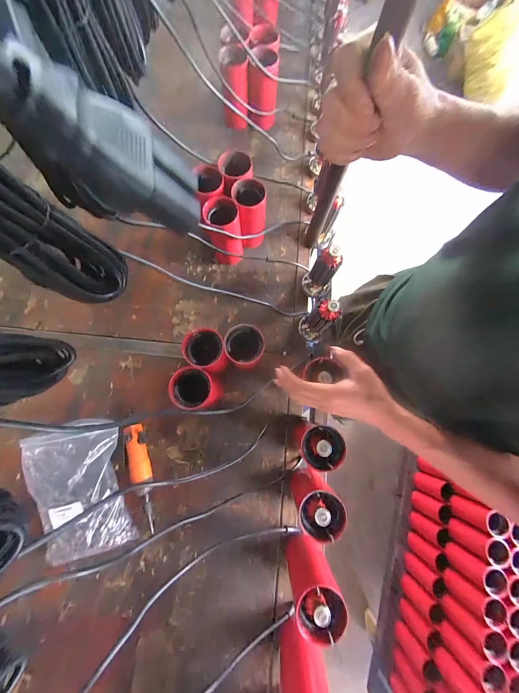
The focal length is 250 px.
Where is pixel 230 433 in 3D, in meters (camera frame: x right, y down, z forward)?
(-0.069, 0.205, 0.584)

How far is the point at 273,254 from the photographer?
68.7 cm

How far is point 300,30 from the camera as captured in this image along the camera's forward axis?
0.883 m

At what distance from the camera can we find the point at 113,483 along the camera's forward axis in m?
0.510

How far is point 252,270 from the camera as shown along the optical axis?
0.678 meters

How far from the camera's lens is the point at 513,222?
0.874 ft

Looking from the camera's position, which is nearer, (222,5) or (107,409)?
(107,409)

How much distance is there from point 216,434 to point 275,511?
0.701ft

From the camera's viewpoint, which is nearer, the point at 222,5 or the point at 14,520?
the point at 14,520

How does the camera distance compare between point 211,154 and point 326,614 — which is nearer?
point 326,614

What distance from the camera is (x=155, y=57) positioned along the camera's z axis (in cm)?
62.9

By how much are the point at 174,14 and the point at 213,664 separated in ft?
4.164

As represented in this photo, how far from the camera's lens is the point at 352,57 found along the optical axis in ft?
0.602

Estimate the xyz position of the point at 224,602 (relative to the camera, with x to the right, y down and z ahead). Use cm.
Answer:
(-7.2, 53.2, 51.2)

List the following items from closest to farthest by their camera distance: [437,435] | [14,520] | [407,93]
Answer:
[407,93] → [14,520] → [437,435]

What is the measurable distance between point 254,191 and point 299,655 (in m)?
0.927

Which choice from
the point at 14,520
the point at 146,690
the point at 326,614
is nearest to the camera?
the point at 14,520

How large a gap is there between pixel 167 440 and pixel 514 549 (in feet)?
1.973

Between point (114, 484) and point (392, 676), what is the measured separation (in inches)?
52.26

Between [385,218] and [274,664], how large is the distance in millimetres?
1174

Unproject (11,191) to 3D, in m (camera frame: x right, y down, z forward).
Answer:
(-0.174, -0.108, 0.173)

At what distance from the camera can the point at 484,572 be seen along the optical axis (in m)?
0.313

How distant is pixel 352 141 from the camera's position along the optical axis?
23.1 cm
